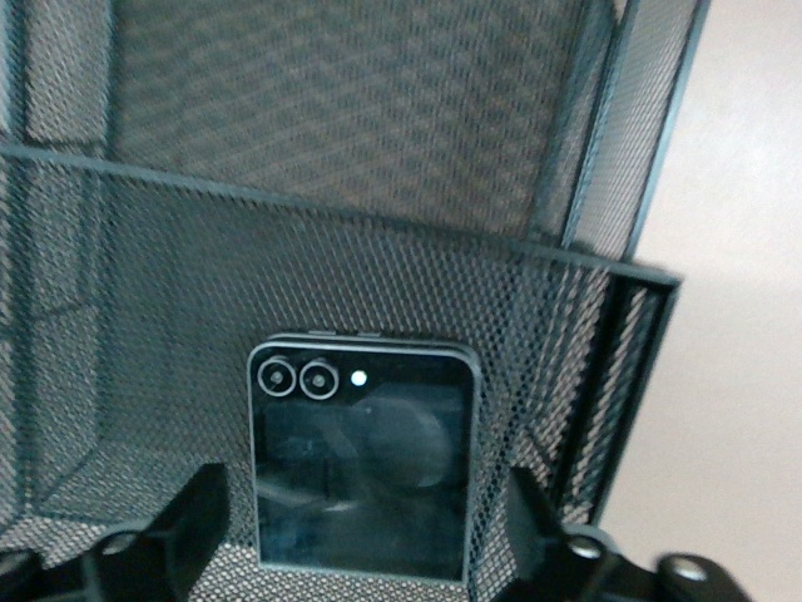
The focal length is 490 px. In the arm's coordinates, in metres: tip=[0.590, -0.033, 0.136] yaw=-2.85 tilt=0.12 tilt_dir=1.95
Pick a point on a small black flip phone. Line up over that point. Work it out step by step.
Small black flip phone: at (364, 457)
Going straight down, the gripper lands at: (372, 479)
Error right in the image ≈ -0.002 m
Error up in the image ≈ 0.010 m
Image right, in the arm's axes = (cos(yaw), sin(yaw)) = (cos(-2.85), sin(-2.85)) = (-0.958, -0.287)
Image up, in the arm's axes = (-sin(yaw), cos(yaw)) = (0.287, -0.958)
Move = error right · image right + error up · image up = -0.002 · (-0.958, -0.287) + 0.010 · (0.287, -0.958) = (0.005, -0.009) m
New position = tip + move = (0.590, -0.033) + (0.005, -0.009) = (0.595, -0.042) m
Distance to move = √(0.005² + (-0.009)²) = 0.010 m
Lined up before moving (within 0.02 m)? 0.010 < 0.02, so yes
